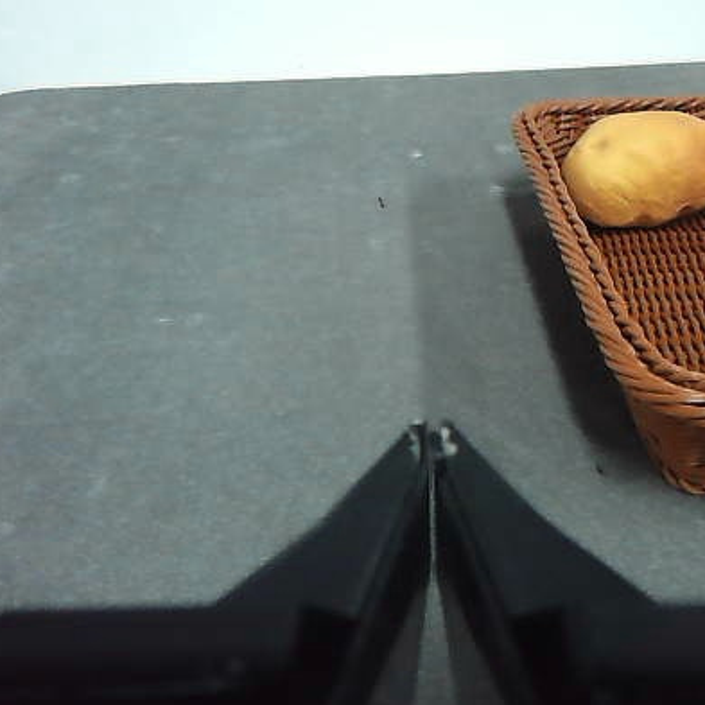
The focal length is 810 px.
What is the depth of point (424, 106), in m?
0.672
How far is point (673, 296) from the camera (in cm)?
39.5
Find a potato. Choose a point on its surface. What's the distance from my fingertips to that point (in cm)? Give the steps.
Where the fingertips would meet: pixel (431, 449), depth ≈ 13.3 cm
Potato: pixel (646, 167), depth ≈ 42.5 cm
Ahead = object depth - fingertip depth = 42.5 - 13.3 = 29.2 cm
Right of the fingertips ≈ 11.2 cm
Down from the fingertips ≈ -8.8 cm
Total distance = sqrt(ahead^2 + right^2 + down^2) = sqrt(29.2^2 + 11.2^2 + (-8.8)^2) = 32.5 cm
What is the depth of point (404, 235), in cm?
47.3
